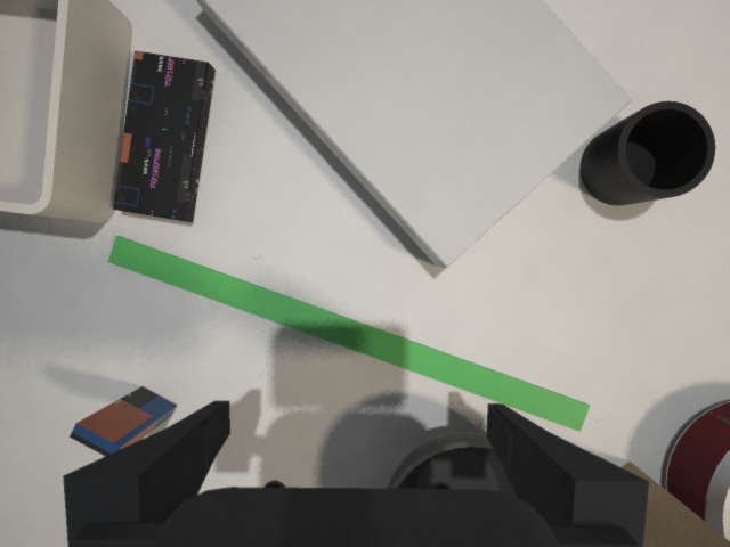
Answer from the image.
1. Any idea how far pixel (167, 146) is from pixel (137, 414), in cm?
12.9
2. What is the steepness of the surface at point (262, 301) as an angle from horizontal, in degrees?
0
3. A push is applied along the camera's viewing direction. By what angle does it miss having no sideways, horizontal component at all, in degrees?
3
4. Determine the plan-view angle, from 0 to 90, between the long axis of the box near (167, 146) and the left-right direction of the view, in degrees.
81
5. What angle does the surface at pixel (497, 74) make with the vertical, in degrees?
90
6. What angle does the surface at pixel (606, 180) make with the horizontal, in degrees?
89
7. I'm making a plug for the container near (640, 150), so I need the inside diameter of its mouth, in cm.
3.4
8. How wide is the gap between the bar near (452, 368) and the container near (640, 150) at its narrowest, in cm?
9.8
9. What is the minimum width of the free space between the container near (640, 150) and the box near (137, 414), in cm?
23.7
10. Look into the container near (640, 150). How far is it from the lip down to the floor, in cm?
3.3
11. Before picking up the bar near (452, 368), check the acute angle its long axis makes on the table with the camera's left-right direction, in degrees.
20
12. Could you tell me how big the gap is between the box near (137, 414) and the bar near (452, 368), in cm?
5.6
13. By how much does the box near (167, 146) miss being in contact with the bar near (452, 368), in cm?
1.3
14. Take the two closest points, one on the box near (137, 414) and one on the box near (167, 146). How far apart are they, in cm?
8.9
